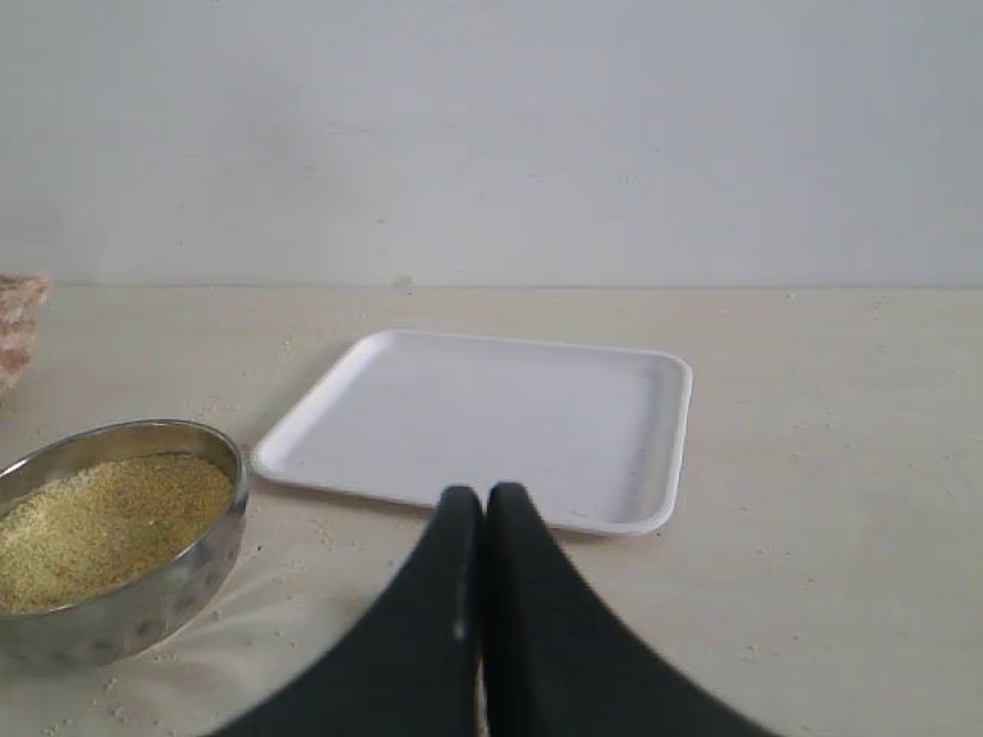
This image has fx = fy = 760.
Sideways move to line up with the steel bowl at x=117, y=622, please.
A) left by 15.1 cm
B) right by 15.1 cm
A) left by 15.1 cm

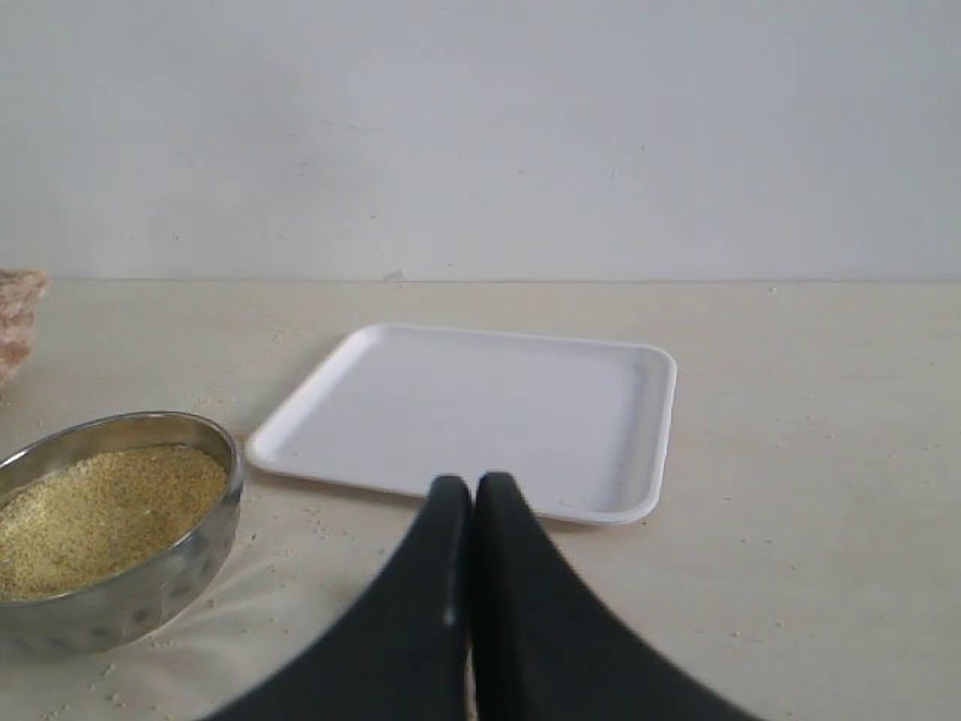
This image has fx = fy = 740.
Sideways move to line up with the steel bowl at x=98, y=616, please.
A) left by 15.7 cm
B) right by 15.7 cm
A) left by 15.7 cm

